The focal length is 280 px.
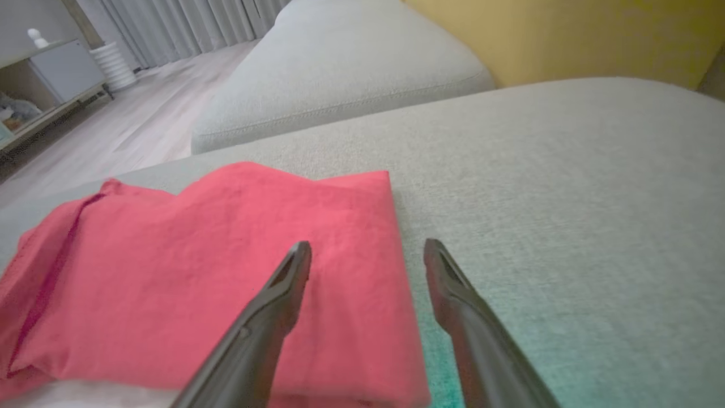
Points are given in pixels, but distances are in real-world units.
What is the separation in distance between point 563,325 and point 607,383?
24 millimetres

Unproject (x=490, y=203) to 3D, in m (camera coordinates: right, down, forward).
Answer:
(0.076, -0.014, 0.167)

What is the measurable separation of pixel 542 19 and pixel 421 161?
1.152 feet

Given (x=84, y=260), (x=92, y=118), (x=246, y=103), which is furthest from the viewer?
(x=92, y=118)

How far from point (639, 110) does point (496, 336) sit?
286 millimetres

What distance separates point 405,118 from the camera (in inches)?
11.09

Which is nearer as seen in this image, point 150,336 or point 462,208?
point 150,336

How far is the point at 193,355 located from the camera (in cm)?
9.9

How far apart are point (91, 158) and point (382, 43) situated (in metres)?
1.73

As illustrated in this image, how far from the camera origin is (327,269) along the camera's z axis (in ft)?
0.36

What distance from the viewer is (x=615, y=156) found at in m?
0.18

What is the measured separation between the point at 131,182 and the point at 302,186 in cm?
26.3

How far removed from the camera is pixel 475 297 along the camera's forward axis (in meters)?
0.08

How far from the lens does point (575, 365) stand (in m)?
0.10

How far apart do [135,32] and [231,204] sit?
159.75 inches

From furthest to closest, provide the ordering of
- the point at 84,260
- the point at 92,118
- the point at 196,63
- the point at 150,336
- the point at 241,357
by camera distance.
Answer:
the point at 196,63 → the point at 92,118 → the point at 84,260 → the point at 150,336 → the point at 241,357

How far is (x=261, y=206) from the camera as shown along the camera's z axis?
0.13m

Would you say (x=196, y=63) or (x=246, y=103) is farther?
(x=196, y=63)

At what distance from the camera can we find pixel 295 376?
9.3 cm

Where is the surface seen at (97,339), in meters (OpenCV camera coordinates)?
(-0.104, 0.044, 0.104)

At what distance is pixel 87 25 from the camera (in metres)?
2.21

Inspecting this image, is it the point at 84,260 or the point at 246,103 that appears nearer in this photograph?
the point at 84,260

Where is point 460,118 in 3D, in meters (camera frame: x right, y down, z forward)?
(0.090, -0.100, 0.257)
